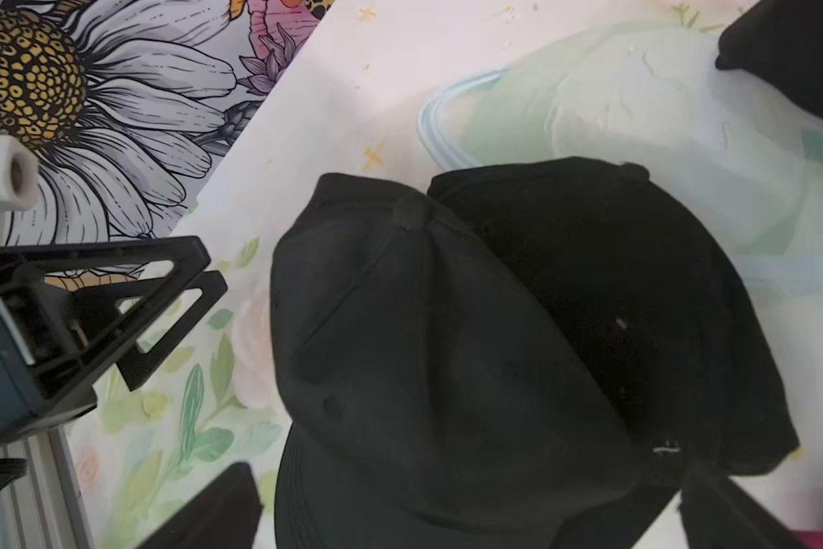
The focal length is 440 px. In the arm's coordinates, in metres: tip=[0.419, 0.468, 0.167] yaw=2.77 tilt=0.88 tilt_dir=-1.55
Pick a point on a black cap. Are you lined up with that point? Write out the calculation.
Black cap: at (487, 449)
Where the gripper would land if lowered straight down: (593, 426)
Gap right in the picture ~ -0.023 m
Gap up in the picture ~ -0.002 m
Picture right, in the arm's axes = (cos(yaw), sin(yaw)) = (cos(2.77), sin(2.77)) = (-0.932, 0.363)
Picture up, in the arm's axes = (-sin(yaw), cos(yaw)) = (-0.363, -0.932)
Move = gap right * picture right + gap up * picture up = -0.023 * (-0.932, 0.363) + (-0.002) * (-0.363, -0.932) = (0.022, -0.006) m
New position = tip + move = (0.419, 0.468) + (0.022, -0.006) = (0.441, 0.462) m
Distance to move = sqrt(0.022**2 + (-0.006)**2) = 0.023 m
Lined up (within 0.02 m)? 0.023 >= 0.02, so no
